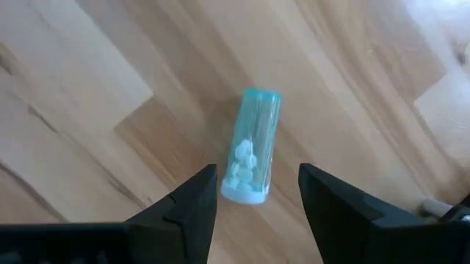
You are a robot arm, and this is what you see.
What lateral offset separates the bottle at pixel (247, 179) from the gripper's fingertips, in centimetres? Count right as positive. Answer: -0.6
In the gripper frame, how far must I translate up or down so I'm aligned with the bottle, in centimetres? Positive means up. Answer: -2.1
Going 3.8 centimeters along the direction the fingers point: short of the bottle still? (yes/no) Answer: no
